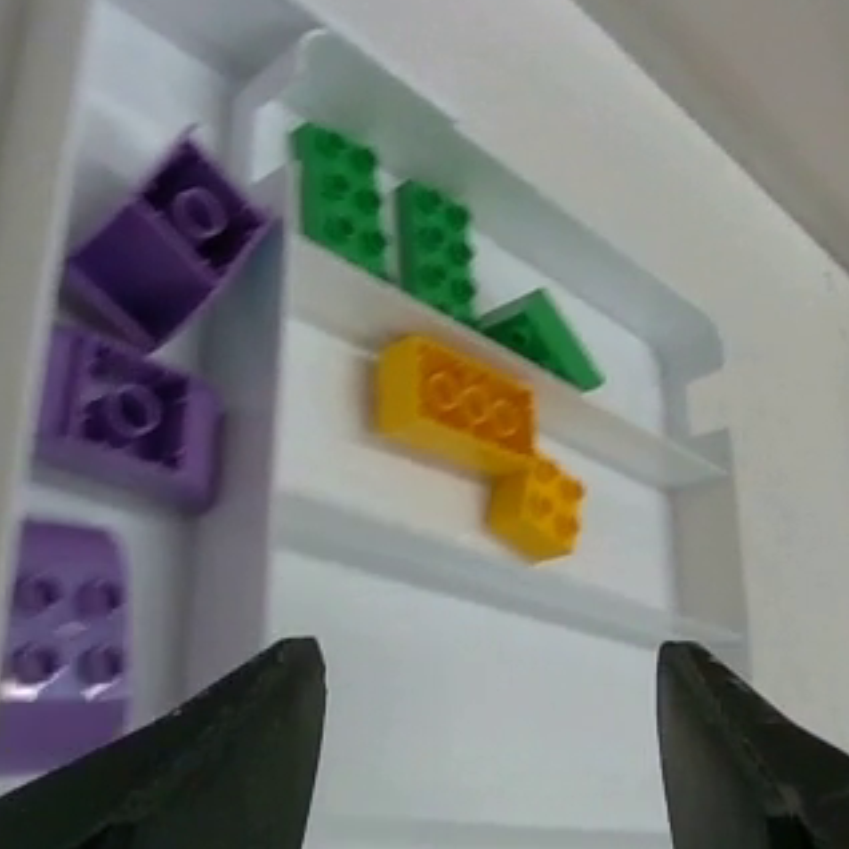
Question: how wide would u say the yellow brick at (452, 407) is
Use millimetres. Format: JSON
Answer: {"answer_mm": 38}

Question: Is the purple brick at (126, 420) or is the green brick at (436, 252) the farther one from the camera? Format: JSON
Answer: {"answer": "green brick"}

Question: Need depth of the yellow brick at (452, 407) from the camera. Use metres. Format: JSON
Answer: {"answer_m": 0.361}

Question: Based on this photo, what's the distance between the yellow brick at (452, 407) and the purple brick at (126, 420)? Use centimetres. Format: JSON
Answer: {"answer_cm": 11.9}

